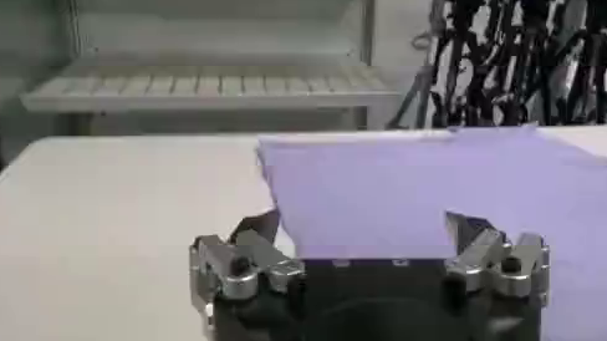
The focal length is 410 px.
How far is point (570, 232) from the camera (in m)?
0.483
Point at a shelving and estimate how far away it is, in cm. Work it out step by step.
Position in the image: (122, 85)
Opposite edges: (44, 84), (384, 84)
Apparent size = 384 − 44 = 340 px
Physical size ≈ 87.3 cm
Distance from the camera = focal length × physical size / apparent size = 410 × 87.3 / 340 = 105.3 cm
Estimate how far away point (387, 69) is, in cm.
149.6
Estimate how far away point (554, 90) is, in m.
1.620
